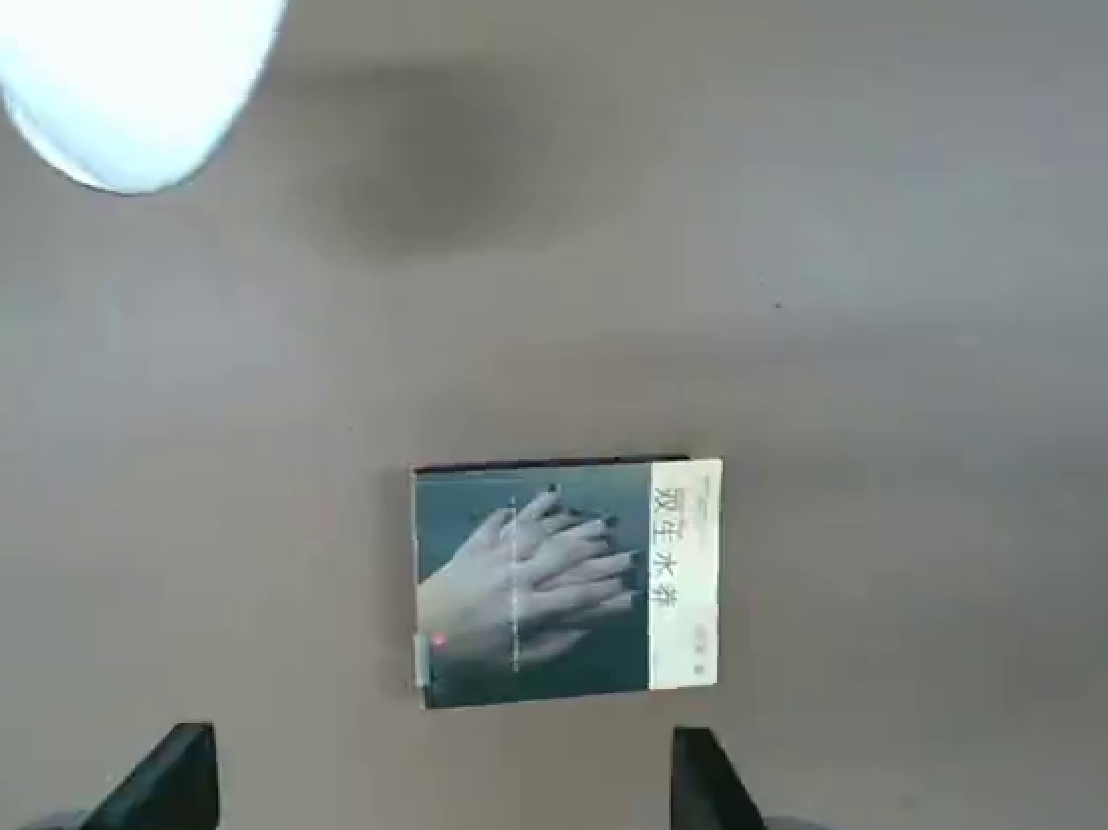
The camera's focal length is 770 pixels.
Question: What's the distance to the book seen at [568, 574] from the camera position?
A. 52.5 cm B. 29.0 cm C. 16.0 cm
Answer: A.

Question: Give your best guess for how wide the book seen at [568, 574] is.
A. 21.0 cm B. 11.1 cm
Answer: A.

